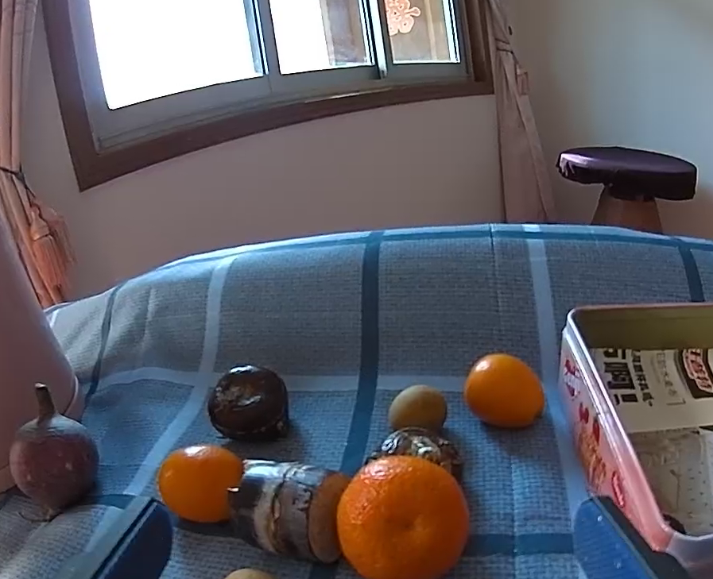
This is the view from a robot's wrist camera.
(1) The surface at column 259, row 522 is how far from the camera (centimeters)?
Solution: 16.2 cm
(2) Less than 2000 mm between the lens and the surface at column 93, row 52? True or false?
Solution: true
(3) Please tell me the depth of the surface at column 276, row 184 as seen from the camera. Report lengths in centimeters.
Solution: 132.8 cm
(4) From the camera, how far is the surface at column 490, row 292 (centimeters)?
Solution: 28.5 cm
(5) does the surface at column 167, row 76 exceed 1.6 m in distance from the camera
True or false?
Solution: false
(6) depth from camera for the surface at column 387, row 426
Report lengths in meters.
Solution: 0.243 m
